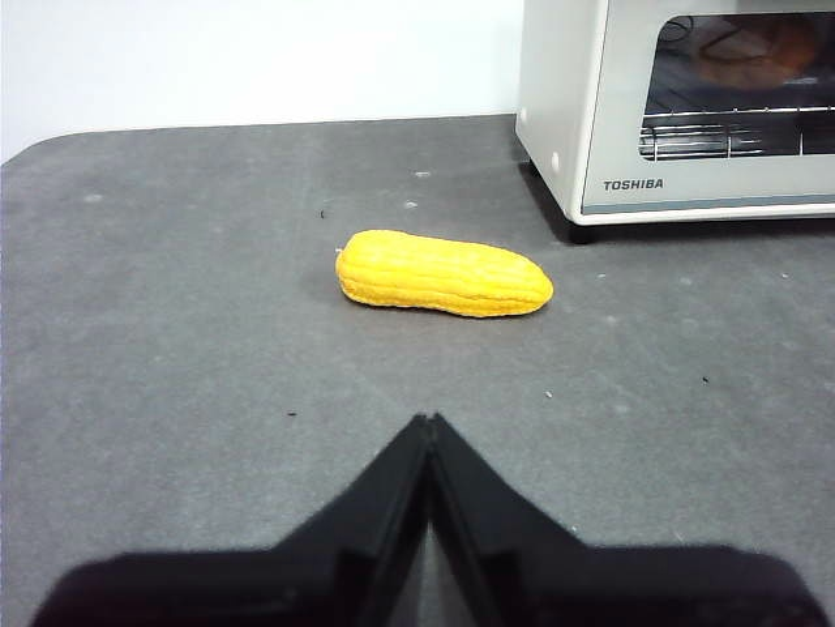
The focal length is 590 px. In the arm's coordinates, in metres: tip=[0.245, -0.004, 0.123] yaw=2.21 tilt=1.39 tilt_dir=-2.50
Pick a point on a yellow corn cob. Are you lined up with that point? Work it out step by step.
Yellow corn cob: pixel (389, 268)
Where the gripper would land, going straight down: below the image
Error right in the image ≈ -0.025 m
Error up in the image ≈ 0.230 m
Image right, in the arm's axes = (cos(yaw), sin(yaw)) = (cos(2.21), sin(2.21)) = (-0.597, 0.803)
Image up, in the arm's axes = (-sin(yaw), cos(yaw)) = (-0.803, -0.597)
Move = error right × image right + error up × image up = -0.025 × (-0.597, 0.803) + 0.230 × (-0.803, -0.597) = (-0.170, -0.157) m
Target = tip + move = (0.245, -0.004) + (-0.170, -0.157) = (0.075, -0.161) m
Distance to move = √((-0.170)² + (-0.157)²) = 0.231 m
Lined up (within 0.02 m)? 0.231 ≥ 0.02, so no
